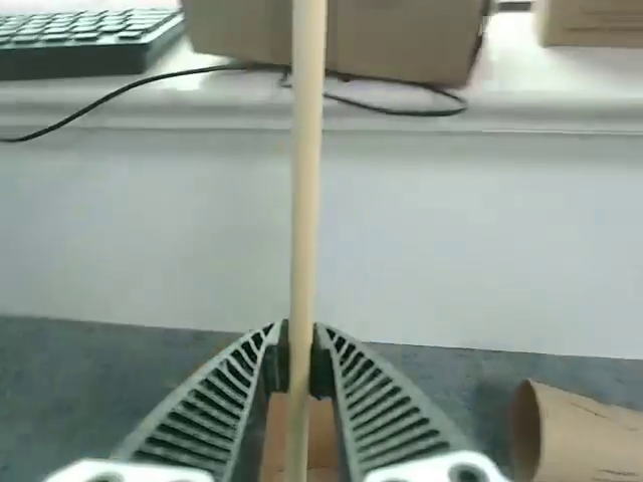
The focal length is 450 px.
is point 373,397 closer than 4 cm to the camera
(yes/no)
no
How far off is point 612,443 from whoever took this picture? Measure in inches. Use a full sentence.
Looking through the camera, point 612,443 is about 13.4 in away.
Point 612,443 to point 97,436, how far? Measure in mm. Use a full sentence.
Measured point to point, point 612,443 and point 97,436 are 438 mm apart.
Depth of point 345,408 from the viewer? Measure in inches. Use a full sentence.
In this image, the depth of point 345,408 is roughly 3.7 in.
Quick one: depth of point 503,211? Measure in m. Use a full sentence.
The camera is separated from point 503,211 by 0.354 m.
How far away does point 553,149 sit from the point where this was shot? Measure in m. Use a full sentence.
In camera coordinates, point 553,149 has a depth of 0.317 m.
